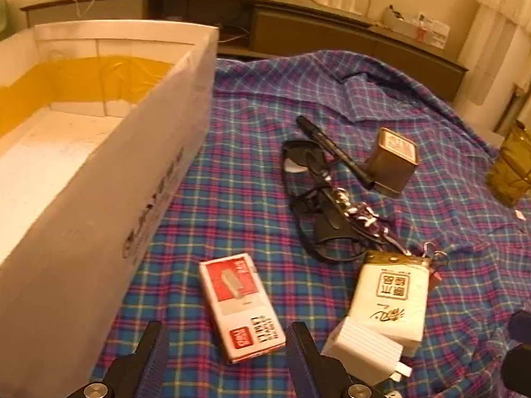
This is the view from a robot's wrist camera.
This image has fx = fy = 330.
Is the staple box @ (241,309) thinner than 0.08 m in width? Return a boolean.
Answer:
true
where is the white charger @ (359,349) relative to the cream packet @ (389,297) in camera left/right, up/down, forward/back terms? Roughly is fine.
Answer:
left: 0.03 m / down: 0.03 m / back: 0.02 m
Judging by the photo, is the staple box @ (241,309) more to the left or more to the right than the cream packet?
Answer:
left
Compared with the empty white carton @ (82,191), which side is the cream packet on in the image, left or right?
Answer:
right
